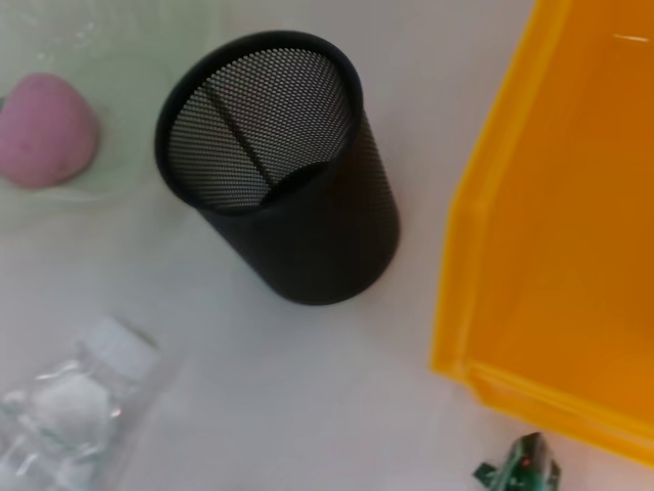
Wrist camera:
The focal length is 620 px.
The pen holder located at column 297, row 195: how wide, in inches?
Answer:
Approx. 3.0 inches
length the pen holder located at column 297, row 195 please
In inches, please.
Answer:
Approx. 4.9 inches
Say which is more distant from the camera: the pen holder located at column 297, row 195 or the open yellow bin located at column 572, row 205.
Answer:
The open yellow bin
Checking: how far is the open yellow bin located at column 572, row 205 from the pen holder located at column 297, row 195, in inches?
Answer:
Approx. 5.8 inches
